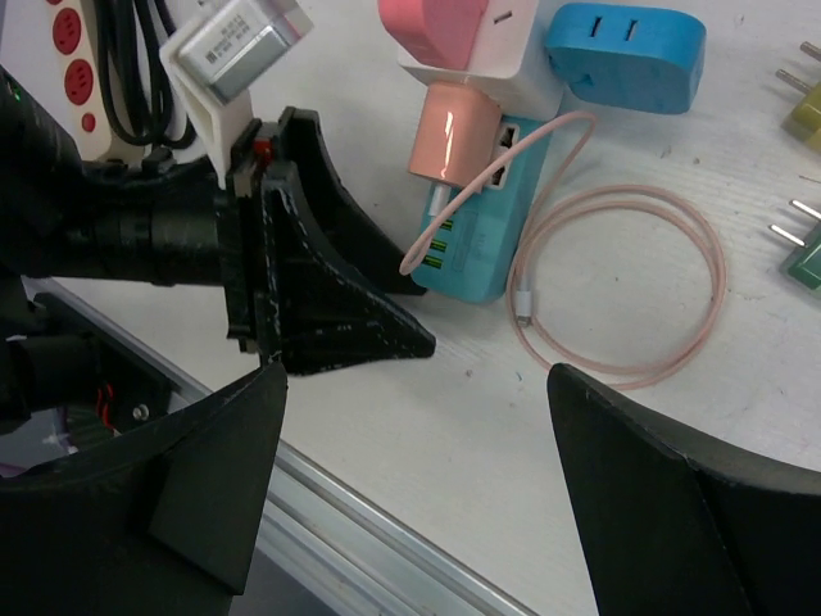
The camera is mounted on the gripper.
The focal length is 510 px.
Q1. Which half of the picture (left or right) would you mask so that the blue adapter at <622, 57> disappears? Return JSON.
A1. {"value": "right"}

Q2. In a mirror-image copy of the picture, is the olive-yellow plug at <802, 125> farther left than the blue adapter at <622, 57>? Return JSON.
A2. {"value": "yes"}

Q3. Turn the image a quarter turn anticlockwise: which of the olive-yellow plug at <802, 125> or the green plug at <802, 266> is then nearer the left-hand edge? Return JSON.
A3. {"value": "the olive-yellow plug"}

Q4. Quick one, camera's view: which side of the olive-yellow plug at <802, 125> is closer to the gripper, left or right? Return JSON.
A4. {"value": "left"}

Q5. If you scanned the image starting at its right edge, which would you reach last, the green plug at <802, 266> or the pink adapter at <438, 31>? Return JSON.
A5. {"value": "the pink adapter"}

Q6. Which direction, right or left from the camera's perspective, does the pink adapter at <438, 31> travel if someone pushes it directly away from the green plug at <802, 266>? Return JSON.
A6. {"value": "left"}

